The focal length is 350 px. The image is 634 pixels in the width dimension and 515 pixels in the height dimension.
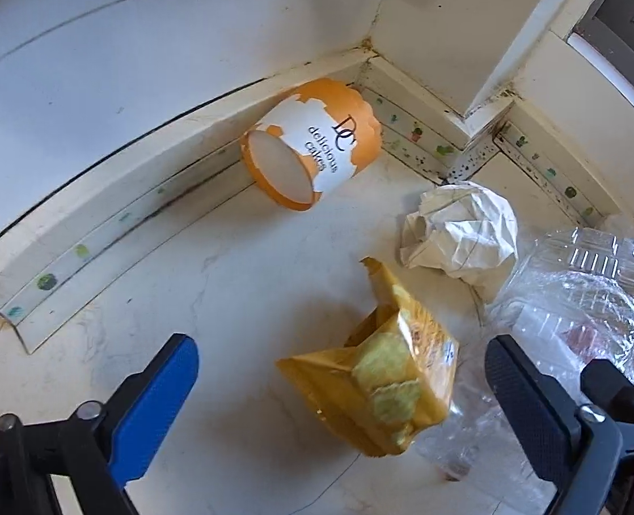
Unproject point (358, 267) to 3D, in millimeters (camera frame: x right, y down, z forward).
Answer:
(21, 5, 179)

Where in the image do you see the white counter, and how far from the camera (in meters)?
(236, 286), 0.161 meters

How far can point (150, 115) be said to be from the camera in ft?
0.431

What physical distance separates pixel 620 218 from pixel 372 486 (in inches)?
10.97

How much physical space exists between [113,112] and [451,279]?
188mm

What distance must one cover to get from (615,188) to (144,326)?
35.9 centimetres

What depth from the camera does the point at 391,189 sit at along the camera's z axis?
209mm

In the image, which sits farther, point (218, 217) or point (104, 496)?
point (218, 217)

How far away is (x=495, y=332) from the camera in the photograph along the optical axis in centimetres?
17.0

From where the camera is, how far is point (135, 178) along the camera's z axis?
138 mm

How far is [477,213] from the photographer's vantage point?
165 mm

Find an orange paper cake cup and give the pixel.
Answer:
(311, 150)

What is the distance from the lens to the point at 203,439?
5.00 inches

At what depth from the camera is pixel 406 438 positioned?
4.26 inches

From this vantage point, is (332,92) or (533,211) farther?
(533,211)

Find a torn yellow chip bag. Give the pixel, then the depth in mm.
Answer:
[384, 378], 107 mm

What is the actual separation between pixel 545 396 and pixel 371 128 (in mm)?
139

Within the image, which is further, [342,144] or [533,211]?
[533,211]

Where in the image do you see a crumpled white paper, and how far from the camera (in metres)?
[458, 225], 0.161 metres

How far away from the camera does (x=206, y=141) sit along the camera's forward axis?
15.8 cm

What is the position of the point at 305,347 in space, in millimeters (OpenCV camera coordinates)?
(-5, 41, 155)
